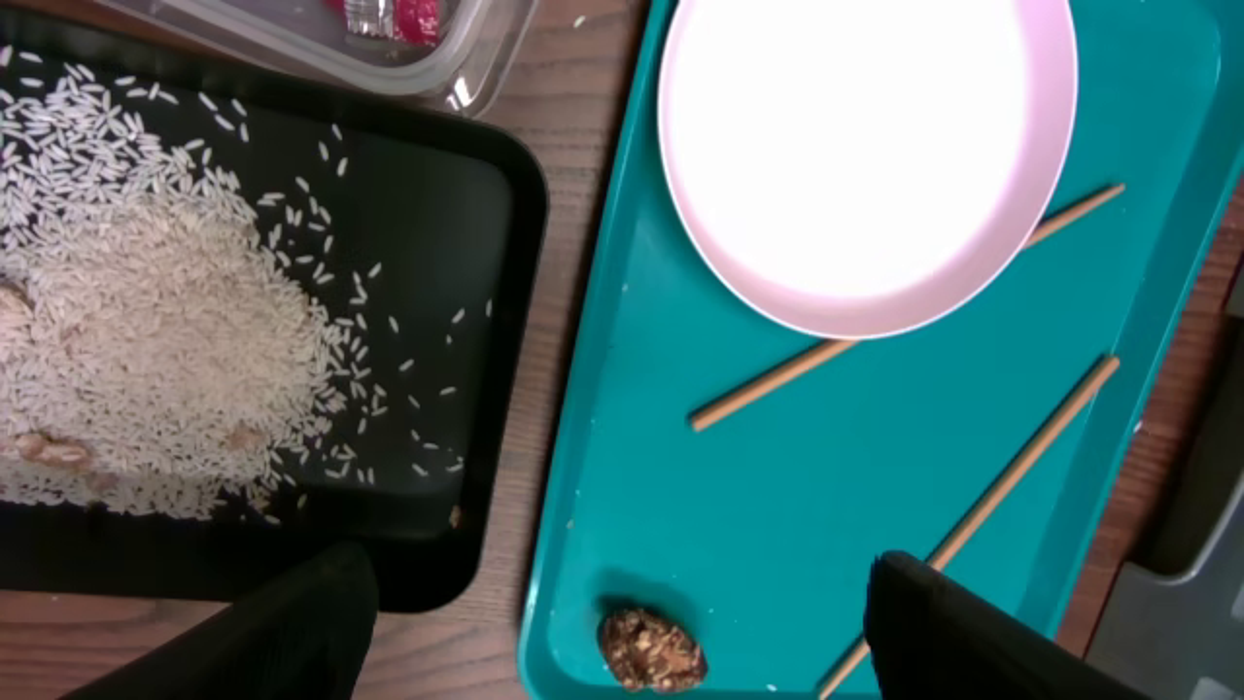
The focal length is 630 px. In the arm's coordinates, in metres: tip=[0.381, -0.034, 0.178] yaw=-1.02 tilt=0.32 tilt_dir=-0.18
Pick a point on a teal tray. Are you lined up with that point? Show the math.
Teal tray: at (724, 524)
Where the gripper would land: (528, 338)
Error right in the image ≈ 0.094 m
Error up in the image ≈ -0.096 m
Image right, in the arm's axes = (cos(yaw), sin(yaw)) = (cos(-1.02), sin(-1.02)) = (0.523, -0.852)
Image up, in the arm's axes = (-sin(yaw), cos(yaw)) = (0.852, 0.523)
Move = error right × image right + error up × image up = 0.094 × (0.523, -0.852) + (-0.096) × (0.852, 0.523) = (-0.033, -0.130) m
New position = tip + move = (0.381, -0.034) + (-0.033, -0.130) = (0.348, -0.164) m
Distance to move = √((-0.033)² + (-0.130)²) = 0.134 m
Lined up (within 0.02 m)? 0.134 ≥ 0.02, so no
